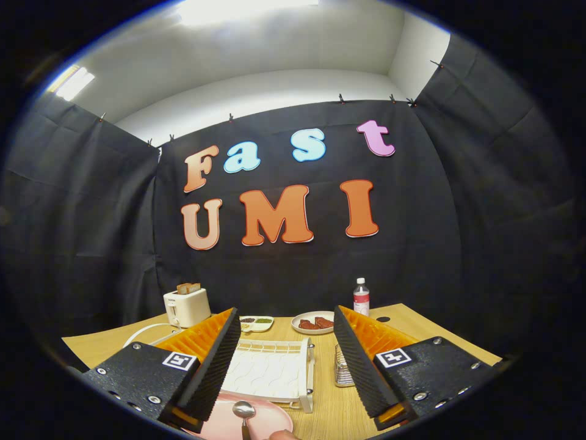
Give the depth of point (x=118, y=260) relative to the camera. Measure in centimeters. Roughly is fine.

It's about 79 cm away.

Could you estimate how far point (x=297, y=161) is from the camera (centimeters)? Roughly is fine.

It's 106 cm away.

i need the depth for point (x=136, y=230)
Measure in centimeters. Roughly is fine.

Around 97 cm.

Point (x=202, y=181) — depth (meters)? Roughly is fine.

1.12 m or so.

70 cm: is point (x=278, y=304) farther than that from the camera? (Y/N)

Y

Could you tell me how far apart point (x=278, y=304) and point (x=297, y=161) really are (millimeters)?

roughly 859 mm

